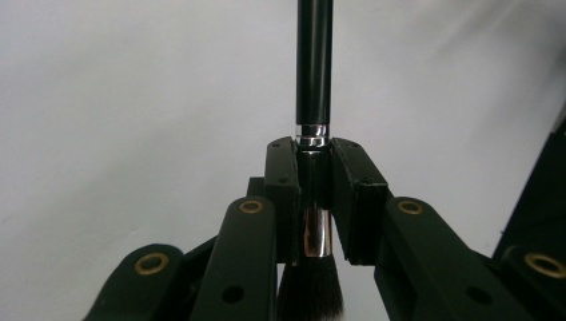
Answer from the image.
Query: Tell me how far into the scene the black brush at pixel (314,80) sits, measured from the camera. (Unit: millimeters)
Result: roughly 86 mm
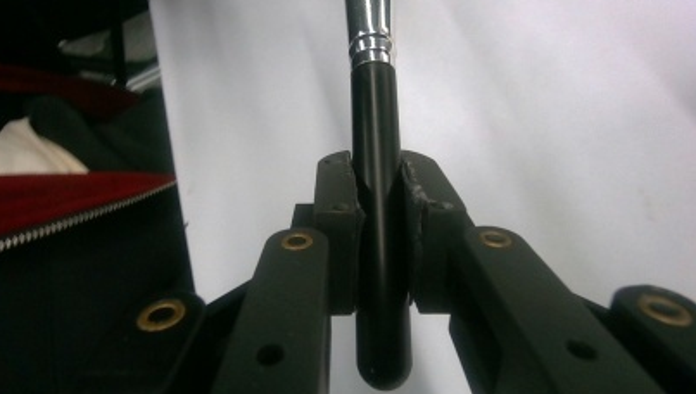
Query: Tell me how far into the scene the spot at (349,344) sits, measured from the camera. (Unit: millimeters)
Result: roughly 157 mm
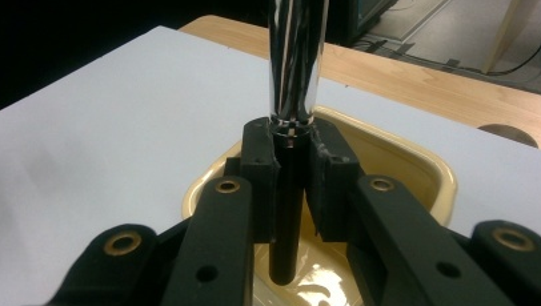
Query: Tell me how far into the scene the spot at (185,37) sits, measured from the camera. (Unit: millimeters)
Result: roughly 484 mm
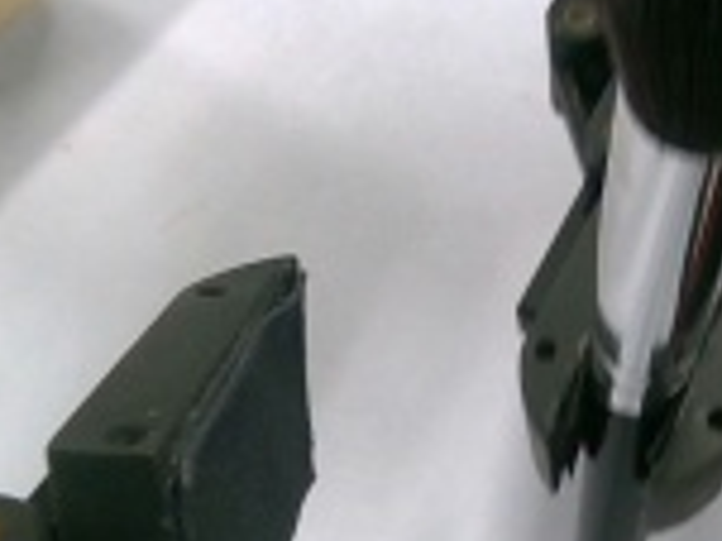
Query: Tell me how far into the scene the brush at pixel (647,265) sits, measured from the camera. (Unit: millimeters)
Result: roughly 104 mm
